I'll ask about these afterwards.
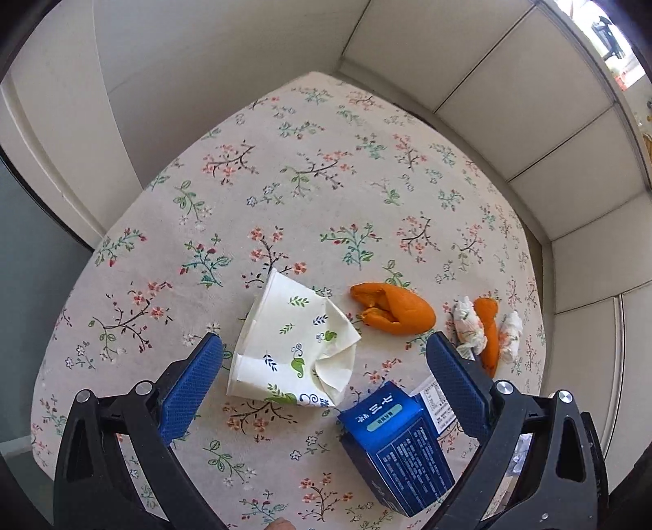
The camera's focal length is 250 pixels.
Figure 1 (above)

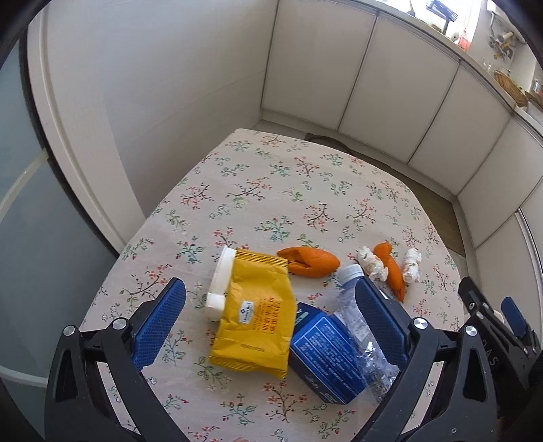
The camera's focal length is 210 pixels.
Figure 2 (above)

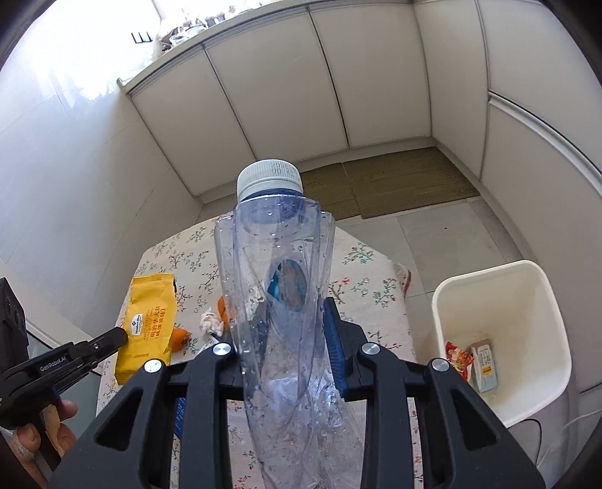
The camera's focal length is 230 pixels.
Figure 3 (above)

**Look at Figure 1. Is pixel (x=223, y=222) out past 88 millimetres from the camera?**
yes

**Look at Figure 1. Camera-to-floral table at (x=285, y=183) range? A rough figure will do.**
about 226 millimetres

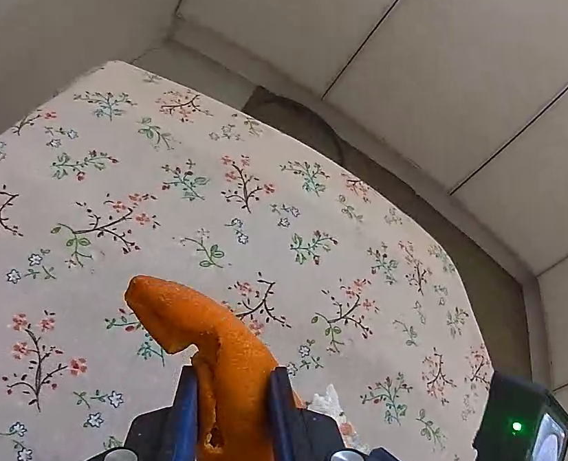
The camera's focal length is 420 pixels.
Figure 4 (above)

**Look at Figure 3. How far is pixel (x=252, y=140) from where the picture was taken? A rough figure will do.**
about 903 millimetres

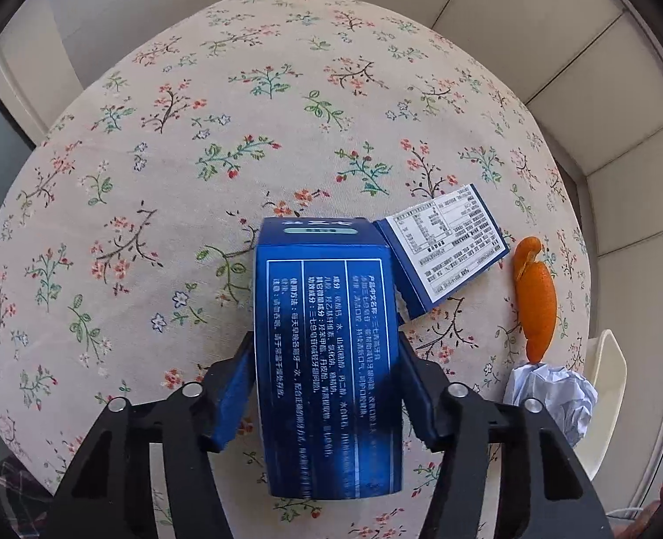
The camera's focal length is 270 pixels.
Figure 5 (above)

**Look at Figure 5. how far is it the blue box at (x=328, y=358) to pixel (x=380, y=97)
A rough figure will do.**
about 207 millimetres

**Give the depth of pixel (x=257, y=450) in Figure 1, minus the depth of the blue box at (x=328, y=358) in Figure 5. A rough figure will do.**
54 millimetres

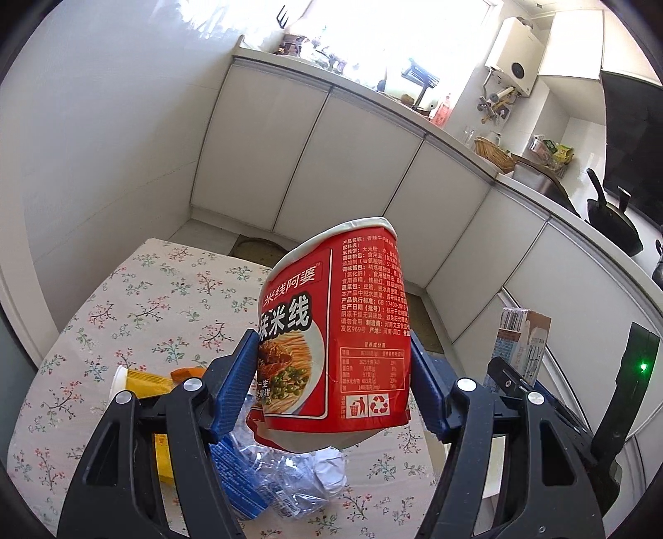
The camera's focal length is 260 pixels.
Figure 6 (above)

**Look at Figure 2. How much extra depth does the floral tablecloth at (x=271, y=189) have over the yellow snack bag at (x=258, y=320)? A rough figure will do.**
about 162 millimetres

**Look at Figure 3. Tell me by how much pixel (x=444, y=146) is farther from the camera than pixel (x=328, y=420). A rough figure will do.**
about 739 millimetres

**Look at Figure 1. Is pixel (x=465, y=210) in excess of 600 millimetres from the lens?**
no

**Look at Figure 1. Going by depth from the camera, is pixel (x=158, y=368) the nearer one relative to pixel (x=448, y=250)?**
yes

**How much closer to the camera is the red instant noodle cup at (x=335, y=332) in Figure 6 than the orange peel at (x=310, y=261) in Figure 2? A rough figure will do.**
182 millimetres

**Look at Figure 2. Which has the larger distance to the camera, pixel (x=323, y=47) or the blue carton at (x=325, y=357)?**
pixel (x=323, y=47)

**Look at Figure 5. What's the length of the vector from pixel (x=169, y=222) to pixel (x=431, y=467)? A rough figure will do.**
about 227 millimetres

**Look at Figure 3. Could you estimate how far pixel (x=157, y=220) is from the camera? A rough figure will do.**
about 841 millimetres

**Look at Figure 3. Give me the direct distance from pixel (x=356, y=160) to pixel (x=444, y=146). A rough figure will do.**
about 434 millimetres

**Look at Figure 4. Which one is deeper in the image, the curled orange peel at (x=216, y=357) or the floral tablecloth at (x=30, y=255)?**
the floral tablecloth

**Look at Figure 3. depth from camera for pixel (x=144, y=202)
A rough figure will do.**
about 776 millimetres

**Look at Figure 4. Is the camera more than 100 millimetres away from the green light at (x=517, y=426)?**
yes

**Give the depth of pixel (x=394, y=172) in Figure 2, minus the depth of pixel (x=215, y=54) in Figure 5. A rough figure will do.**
784 millimetres

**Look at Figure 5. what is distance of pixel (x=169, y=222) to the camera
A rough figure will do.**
about 136 millimetres

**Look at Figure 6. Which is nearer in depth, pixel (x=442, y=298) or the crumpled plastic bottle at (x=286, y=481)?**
the crumpled plastic bottle at (x=286, y=481)

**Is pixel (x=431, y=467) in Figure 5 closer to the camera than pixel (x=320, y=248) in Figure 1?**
yes

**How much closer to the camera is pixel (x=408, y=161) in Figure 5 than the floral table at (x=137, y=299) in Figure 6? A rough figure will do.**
158 millimetres

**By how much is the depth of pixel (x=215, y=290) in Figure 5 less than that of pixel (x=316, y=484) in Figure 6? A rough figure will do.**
67 millimetres

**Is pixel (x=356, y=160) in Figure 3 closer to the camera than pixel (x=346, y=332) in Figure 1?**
no

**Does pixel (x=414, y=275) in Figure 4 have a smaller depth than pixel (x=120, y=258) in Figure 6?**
yes

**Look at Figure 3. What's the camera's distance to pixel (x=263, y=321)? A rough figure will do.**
about 86 millimetres

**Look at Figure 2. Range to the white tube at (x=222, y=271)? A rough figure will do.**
about 220 millimetres

